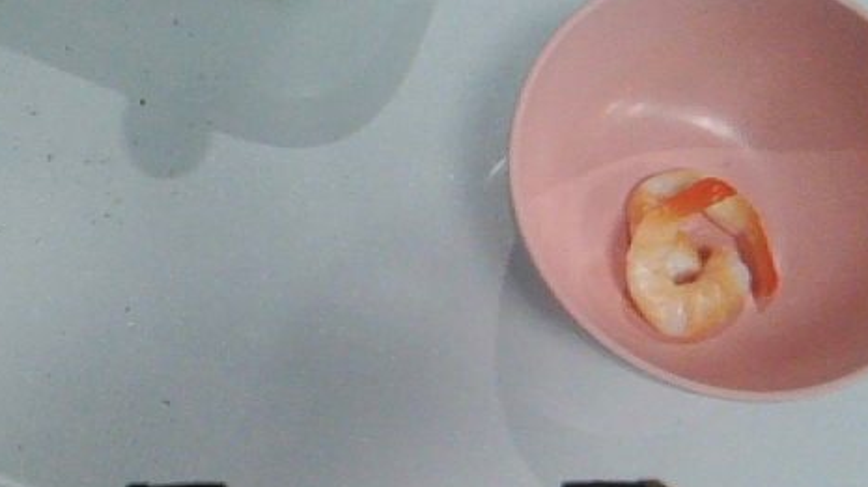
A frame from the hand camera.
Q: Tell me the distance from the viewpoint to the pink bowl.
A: about 30.6 cm
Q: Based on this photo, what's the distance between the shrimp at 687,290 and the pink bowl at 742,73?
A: about 7.4 cm
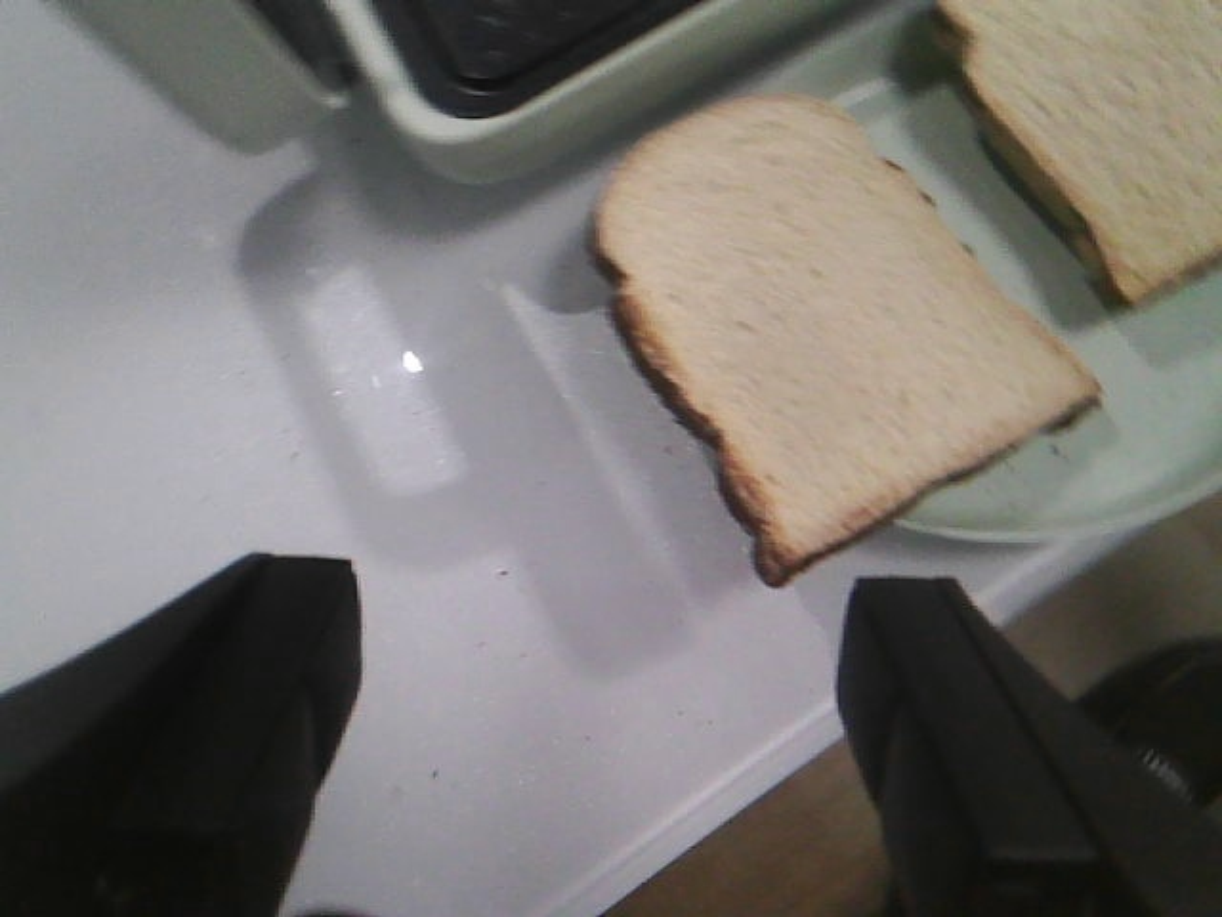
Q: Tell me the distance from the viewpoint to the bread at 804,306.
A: about 26.8 cm
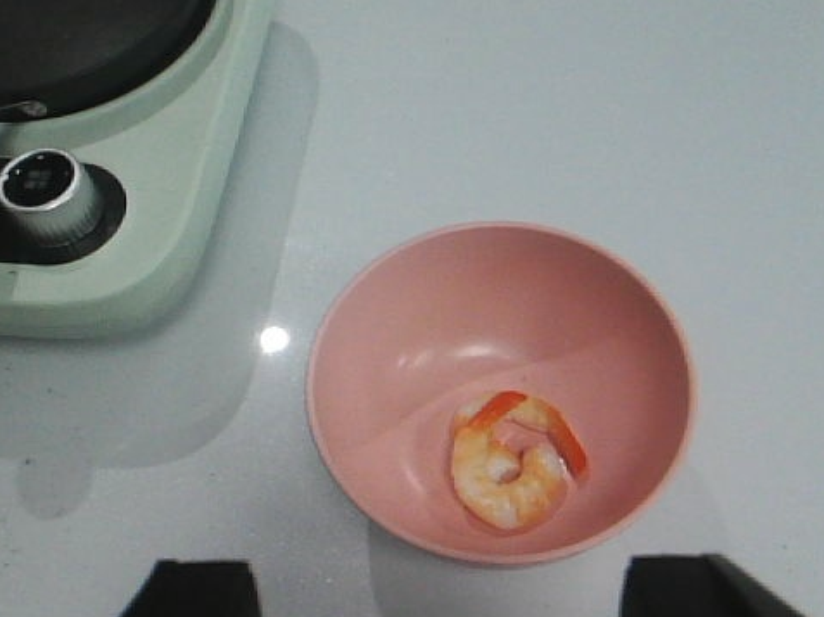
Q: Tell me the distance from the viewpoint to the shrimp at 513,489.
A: about 31.7 cm
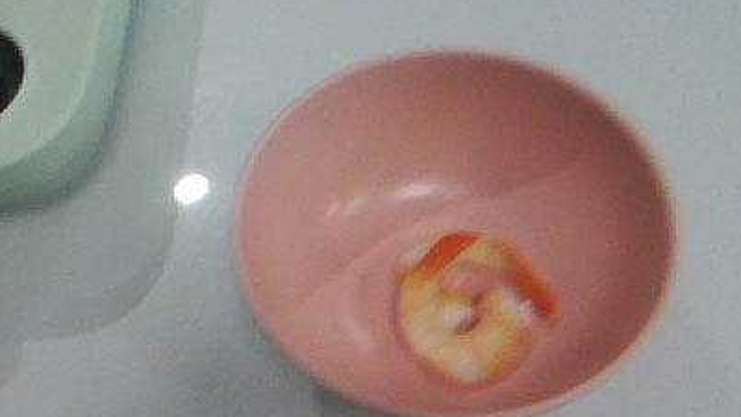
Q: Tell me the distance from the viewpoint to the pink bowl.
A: about 32.9 cm
